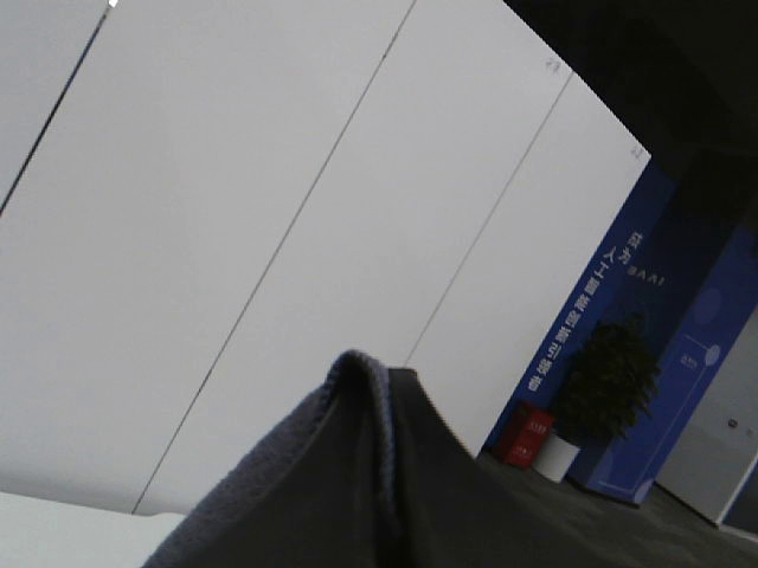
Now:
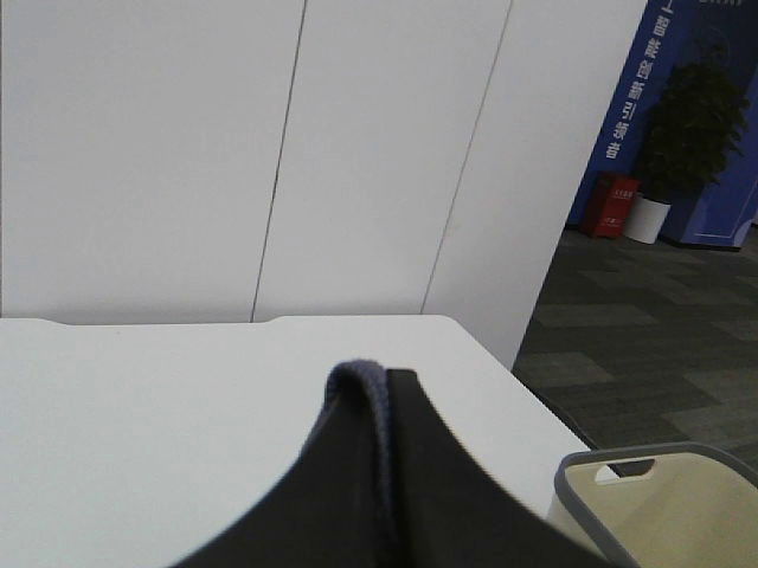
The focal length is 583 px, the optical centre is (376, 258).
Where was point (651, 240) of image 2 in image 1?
[558, 479]
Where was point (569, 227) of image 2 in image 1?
[485, 448]
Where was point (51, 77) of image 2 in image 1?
[31, 246]
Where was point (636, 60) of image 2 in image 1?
[567, 310]
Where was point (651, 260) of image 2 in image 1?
[555, 501]
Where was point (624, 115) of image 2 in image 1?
[549, 354]
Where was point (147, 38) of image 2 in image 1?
[133, 233]
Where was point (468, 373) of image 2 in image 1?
out of view
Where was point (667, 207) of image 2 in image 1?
[577, 450]
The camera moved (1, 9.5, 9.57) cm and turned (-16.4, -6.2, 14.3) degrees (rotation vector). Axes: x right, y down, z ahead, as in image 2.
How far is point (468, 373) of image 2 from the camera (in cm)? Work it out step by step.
Same point in image 1: out of view, so can't triangulate
Depth ≈ 110.0 cm
